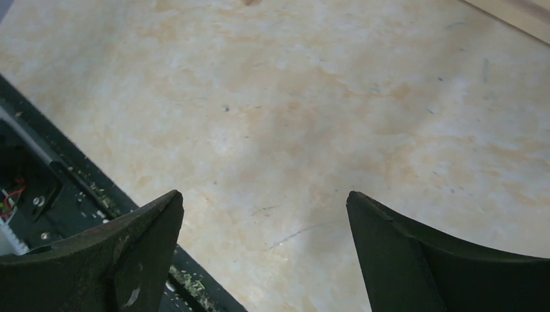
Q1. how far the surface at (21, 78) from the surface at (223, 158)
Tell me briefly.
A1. Just about 42.2 cm.

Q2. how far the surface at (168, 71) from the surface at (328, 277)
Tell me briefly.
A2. Just about 32.3 cm.

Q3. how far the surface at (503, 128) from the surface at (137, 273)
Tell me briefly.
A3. Just about 30.6 cm.

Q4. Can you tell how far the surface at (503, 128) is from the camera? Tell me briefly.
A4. 25.2 cm.

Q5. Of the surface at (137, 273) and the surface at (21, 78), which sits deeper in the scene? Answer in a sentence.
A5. The surface at (21, 78) is the more distant one.

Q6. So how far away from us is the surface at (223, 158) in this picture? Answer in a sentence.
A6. It's roughly 33.2 cm from the lens.

